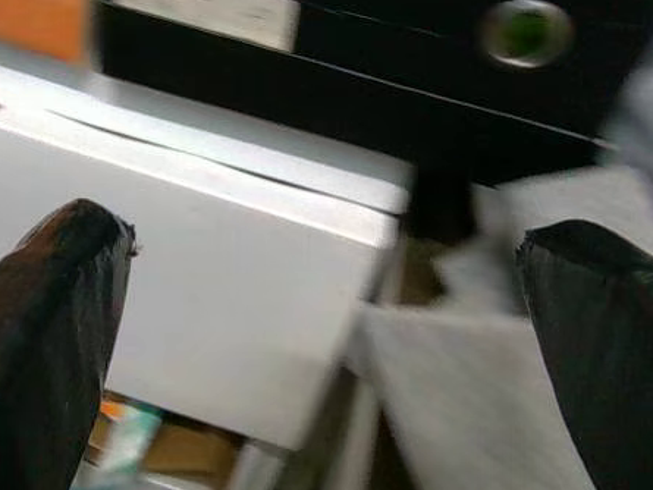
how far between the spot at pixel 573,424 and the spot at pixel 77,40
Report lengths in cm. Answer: 22.2
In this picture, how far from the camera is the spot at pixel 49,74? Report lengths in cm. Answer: 24.7
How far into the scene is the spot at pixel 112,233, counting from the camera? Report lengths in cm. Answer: 8.6
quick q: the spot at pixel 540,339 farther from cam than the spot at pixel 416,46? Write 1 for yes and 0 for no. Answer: 0
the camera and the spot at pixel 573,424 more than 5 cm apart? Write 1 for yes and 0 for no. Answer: 1
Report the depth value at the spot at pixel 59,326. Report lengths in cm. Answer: 6.6
